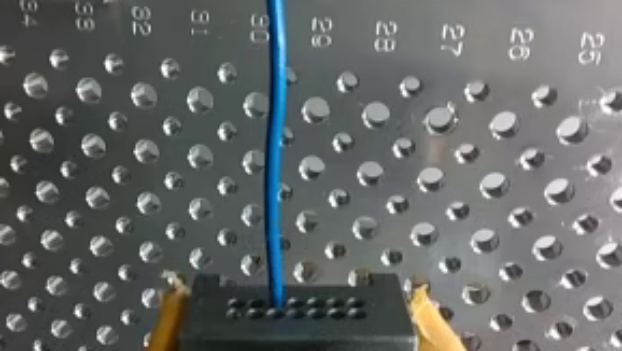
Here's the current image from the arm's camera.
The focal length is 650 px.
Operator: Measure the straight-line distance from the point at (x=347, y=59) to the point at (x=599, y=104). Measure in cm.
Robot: around 7.7 centimeters
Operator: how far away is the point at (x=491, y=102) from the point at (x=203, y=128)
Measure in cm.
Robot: around 9.5 centimeters
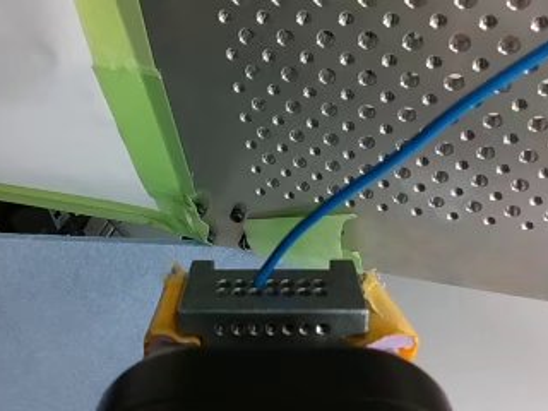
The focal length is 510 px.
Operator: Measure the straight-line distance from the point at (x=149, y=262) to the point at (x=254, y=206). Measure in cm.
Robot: around 12.4 centimeters
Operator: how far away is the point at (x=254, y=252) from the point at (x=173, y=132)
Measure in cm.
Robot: around 11.4 centimeters
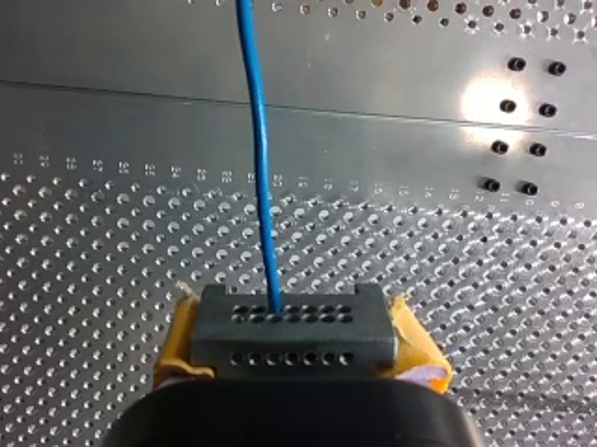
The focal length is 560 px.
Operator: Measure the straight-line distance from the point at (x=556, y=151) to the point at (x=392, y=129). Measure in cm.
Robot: around 12.8 centimeters
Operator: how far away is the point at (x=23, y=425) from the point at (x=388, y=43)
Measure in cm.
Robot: around 44.8 centimeters
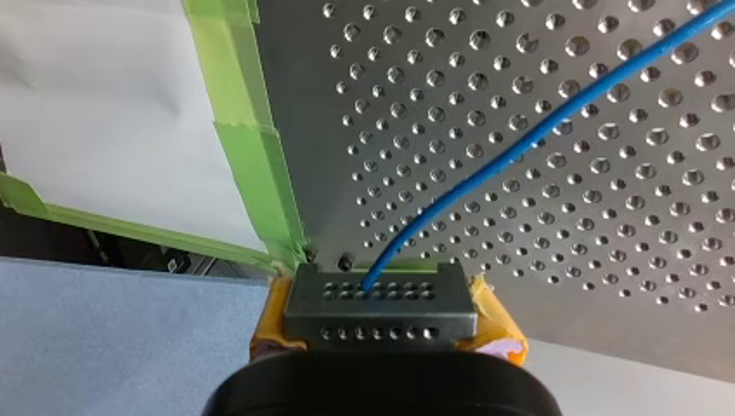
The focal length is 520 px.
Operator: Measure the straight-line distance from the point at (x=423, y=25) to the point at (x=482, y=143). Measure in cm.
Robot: around 6.7 centimeters
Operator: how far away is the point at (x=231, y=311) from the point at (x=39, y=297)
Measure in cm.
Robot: around 18.9 centimeters
